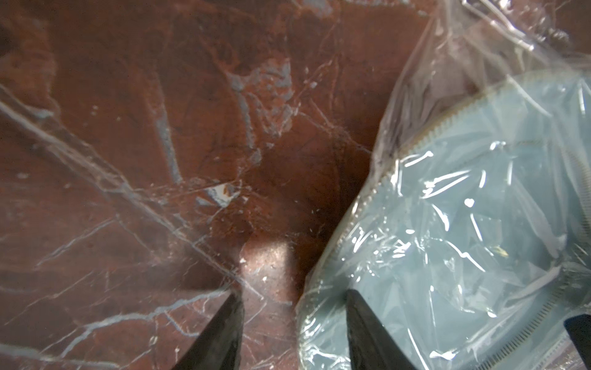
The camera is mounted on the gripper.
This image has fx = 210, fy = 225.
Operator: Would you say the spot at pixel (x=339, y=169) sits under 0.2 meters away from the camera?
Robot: yes
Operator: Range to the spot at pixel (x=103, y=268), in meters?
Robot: 0.086 meters
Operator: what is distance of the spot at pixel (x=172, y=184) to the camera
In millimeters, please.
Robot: 83 millimeters
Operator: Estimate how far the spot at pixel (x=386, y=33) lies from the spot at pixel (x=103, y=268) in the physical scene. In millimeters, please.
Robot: 147 millimeters
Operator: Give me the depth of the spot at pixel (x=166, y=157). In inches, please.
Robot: 3.1 inches
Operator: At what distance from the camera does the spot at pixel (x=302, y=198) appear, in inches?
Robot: 3.8 inches
